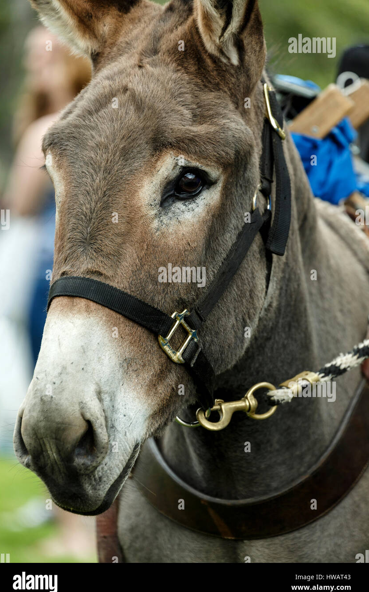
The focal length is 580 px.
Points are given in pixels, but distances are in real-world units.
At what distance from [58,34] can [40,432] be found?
5.96ft

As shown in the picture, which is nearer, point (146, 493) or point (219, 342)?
point (219, 342)

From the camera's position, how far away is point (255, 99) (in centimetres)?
233

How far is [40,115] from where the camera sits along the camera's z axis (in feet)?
17.2

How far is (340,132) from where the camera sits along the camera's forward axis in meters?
3.78

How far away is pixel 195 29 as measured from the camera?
2112 mm

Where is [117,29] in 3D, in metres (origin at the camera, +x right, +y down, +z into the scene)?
(-0.28, -1.10, 2.38)

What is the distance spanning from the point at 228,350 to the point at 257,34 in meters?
1.16

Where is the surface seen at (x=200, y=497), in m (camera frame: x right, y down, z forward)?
(0.07, 0.88, 2.53)

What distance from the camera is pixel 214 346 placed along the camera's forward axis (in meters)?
2.10

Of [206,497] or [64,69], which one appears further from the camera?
[64,69]

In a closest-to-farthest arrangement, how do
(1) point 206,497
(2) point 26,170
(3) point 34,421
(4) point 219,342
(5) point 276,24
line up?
1. (3) point 34,421
2. (4) point 219,342
3. (1) point 206,497
4. (2) point 26,170
5. (5) point 276,24

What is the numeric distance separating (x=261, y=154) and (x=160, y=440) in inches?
56.6

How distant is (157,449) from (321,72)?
922 centimetres

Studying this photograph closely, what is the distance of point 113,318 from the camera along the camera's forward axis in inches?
71.4

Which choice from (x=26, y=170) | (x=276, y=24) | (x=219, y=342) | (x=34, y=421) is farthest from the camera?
(x=276, y=24)

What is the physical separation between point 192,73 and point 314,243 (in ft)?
3.42

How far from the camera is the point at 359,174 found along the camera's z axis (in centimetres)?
431

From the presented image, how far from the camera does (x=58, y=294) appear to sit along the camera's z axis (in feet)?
5.99

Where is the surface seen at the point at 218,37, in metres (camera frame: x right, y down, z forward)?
(0.12, -0.91, 2.05)

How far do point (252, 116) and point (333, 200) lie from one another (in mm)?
1500

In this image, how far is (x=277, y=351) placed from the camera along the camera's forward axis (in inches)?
96.3

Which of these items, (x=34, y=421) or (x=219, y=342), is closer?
(x=34, y=421)
